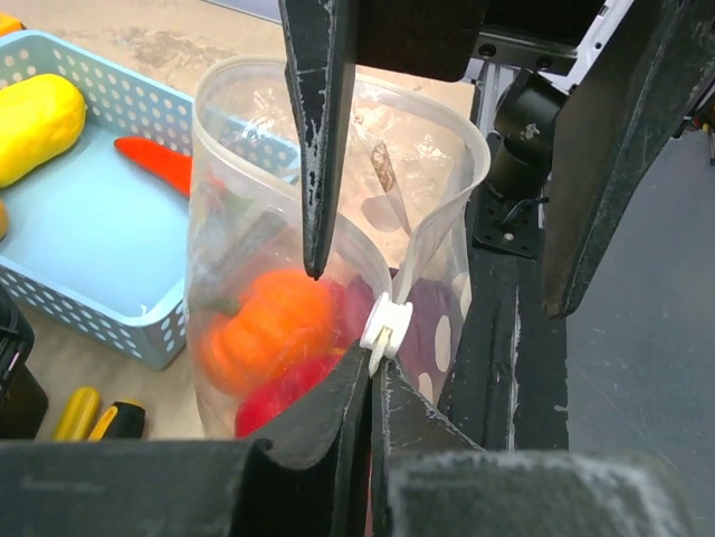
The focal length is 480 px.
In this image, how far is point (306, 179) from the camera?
12.2 cm

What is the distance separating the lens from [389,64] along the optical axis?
164 millimetres

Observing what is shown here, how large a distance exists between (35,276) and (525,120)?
0.405 m

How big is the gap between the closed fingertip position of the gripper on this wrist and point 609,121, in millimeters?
90

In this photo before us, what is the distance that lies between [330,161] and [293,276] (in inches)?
3.02

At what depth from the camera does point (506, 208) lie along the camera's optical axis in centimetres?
52.3

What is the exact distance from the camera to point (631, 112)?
10.7 cm

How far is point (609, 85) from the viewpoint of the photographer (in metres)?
0.118

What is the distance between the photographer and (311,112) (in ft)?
0.379

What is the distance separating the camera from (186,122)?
1.511 feet

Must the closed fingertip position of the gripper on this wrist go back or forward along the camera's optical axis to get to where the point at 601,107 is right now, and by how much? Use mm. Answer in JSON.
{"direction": "back", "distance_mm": 27}

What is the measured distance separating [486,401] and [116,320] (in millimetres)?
278

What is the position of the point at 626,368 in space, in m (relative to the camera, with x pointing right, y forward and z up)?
(0.250, 0.425, -0.093)

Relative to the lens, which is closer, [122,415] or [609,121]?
[609,121]

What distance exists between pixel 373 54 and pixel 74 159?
427 mm

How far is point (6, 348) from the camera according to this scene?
25.7cm

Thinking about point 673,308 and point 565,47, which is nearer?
point 565,47

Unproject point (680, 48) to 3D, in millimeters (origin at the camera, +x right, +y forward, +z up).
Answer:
(72, 101, 49)

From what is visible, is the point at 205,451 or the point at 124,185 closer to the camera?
the point at 205,451

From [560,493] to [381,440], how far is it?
50 millimetres

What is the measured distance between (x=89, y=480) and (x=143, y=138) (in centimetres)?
52.4

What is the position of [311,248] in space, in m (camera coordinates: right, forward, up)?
(-0.012, 0.130, 0.005)

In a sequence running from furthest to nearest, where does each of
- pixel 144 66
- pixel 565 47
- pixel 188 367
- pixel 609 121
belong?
pixel 144 66 → pixel 188 367 → pixel 565 47 → pixel 609 121

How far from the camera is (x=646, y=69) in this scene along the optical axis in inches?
4.08

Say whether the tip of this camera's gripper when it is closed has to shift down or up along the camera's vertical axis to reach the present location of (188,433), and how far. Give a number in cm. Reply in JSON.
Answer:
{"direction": "down", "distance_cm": 9.1}

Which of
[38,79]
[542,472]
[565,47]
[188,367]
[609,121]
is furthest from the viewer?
[38,79]

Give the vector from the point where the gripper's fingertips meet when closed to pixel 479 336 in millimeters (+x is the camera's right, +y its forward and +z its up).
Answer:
(106, 282, -36)
